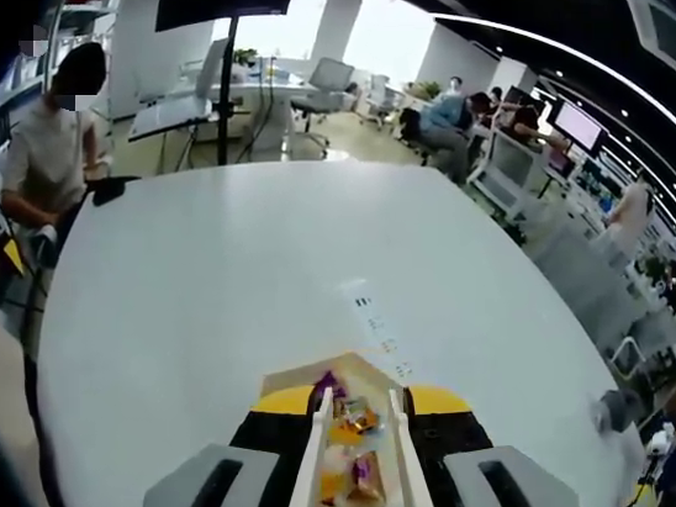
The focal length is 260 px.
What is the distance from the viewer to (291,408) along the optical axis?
0.265 feet

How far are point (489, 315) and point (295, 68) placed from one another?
4565 millimetres

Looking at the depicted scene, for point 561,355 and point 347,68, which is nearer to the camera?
point 561,355

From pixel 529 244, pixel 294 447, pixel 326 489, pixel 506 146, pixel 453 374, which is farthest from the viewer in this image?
pixel 529 244

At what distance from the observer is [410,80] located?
419.8 centimetres

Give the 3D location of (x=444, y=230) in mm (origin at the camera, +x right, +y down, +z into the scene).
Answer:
(270, -62, 624)

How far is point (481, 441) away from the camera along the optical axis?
0.178 ft

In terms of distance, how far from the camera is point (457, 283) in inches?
19.25

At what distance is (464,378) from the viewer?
336 mm

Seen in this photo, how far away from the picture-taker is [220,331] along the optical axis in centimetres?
32.0

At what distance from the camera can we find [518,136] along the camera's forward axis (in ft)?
4.13

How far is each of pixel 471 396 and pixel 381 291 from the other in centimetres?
23.0

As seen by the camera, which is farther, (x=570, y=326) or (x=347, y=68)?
(x=347, y=68)

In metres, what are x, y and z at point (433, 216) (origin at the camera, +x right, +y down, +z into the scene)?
(0.254, -0.101, 0.661)

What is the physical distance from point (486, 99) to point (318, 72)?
5.881 feet

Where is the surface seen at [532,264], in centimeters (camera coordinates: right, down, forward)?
(58.1, 2.7, 62.7)

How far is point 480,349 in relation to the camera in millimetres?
380

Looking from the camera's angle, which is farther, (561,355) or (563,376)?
(561,355)

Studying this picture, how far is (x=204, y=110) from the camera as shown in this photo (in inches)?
24.89

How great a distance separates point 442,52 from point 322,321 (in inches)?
232.52

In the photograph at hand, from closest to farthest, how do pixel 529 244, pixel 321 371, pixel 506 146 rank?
pixel 321 371
pixel 506 146
pixel 529 244

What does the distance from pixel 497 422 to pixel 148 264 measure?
24.50 inches

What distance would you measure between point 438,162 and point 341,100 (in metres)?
1.17
